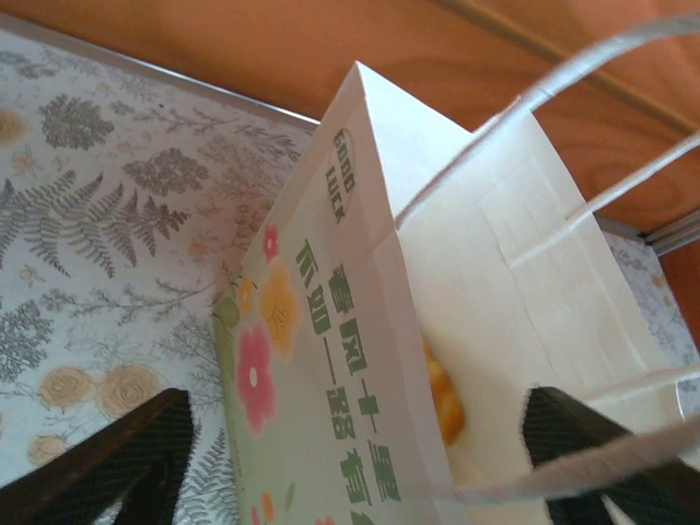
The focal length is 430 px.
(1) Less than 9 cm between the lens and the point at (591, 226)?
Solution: no
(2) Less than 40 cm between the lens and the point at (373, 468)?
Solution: yes
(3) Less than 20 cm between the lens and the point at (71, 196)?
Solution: no
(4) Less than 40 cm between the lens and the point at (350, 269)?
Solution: yes
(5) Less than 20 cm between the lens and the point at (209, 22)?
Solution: no
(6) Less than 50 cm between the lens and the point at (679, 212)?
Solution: no
